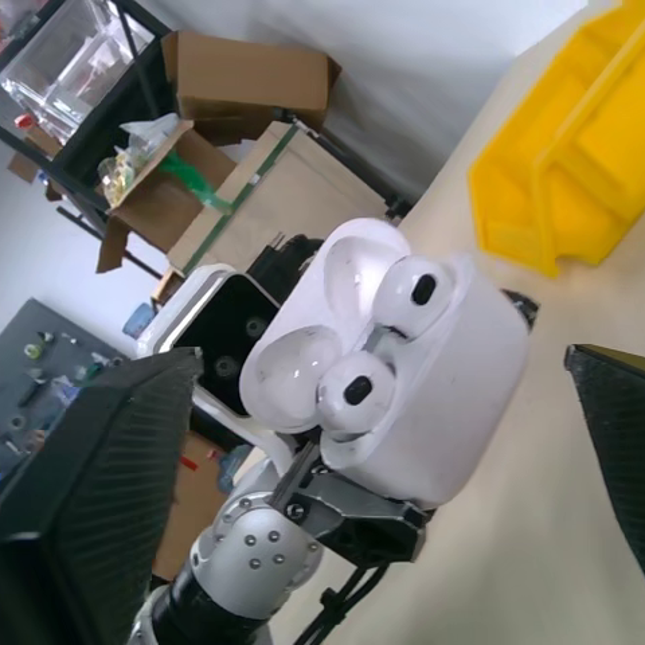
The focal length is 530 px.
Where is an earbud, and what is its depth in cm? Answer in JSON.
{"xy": [415, 289], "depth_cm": 11.5}
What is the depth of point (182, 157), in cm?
98.7
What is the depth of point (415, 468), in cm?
12.0
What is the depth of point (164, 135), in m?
0.978
